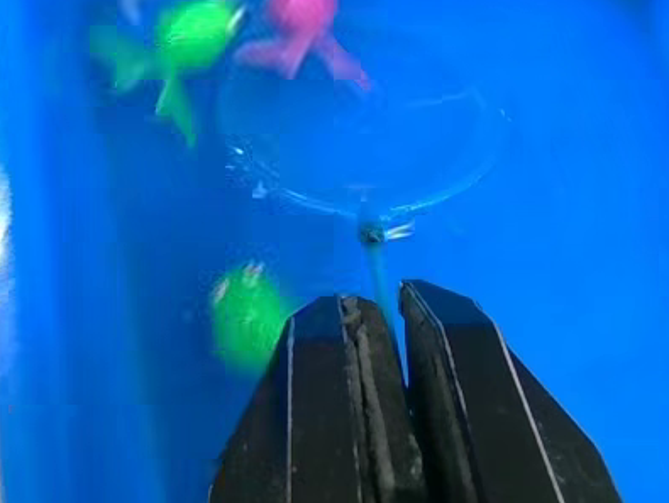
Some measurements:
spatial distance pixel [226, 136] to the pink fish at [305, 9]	1.5 in
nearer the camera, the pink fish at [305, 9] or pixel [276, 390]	Pixel [276, 390]
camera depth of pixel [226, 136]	6.8 in
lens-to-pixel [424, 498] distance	2.4 in
